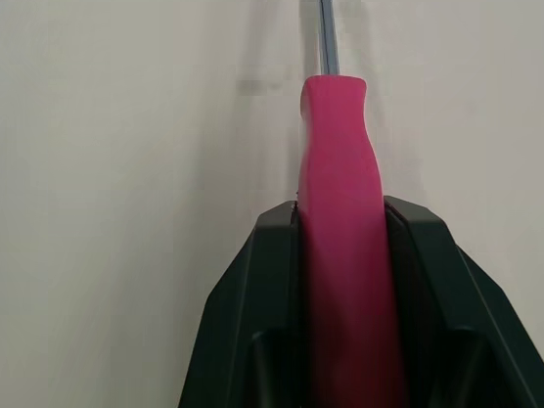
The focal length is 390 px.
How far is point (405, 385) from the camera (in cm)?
6.5
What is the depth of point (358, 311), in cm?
6.9
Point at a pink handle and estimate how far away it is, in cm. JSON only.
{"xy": [355, 357], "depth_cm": 6.5}
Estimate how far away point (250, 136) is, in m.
0.142
